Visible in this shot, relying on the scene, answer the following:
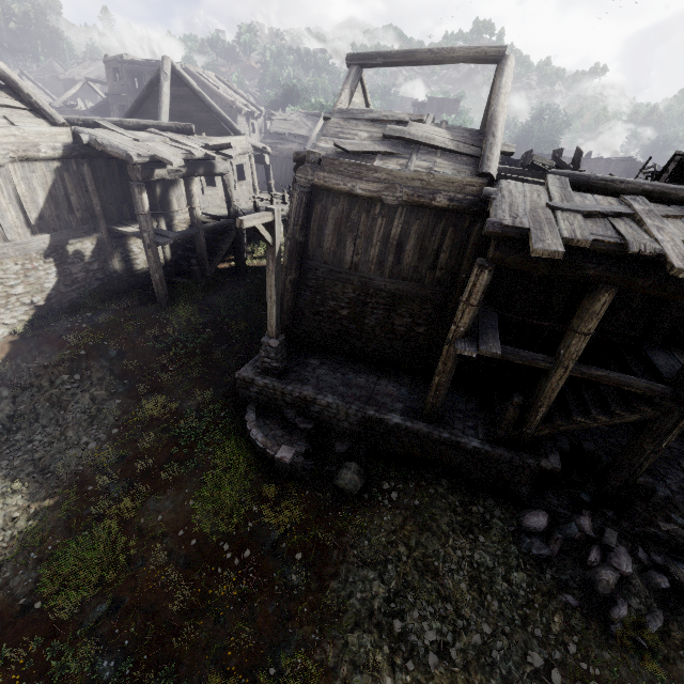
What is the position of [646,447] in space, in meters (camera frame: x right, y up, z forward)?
(6.81, -2.36, 7.66)

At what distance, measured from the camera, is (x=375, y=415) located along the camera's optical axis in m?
9.17

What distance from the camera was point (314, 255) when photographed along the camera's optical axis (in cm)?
1046

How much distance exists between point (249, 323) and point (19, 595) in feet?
31.5

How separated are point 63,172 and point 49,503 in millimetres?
9857

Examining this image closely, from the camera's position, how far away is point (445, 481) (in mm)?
9180

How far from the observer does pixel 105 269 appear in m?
12.8

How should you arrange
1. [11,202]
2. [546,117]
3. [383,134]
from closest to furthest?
[383,134] < [11,202] < [546,117]

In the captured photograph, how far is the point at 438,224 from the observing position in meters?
9.05

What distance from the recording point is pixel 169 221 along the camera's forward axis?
14898 millimetres

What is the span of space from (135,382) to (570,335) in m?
12.3

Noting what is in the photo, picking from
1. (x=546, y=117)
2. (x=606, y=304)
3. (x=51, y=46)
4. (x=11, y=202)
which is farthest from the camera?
(x=51, y=46)

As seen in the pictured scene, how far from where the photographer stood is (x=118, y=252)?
13.1 meters

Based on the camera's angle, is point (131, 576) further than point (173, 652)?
Yes

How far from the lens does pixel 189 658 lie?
6.30 metres

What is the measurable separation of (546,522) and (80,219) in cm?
1662

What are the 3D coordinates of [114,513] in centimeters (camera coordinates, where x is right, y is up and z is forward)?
(-540, -408, 812)

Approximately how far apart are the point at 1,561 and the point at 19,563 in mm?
390

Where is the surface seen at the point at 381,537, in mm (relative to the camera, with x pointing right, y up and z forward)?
(923, -4616, 8094)

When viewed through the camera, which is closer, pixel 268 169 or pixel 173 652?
pixel 173 652

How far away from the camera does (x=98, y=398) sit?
34.6ft

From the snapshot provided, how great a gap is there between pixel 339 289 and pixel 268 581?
7709 mm
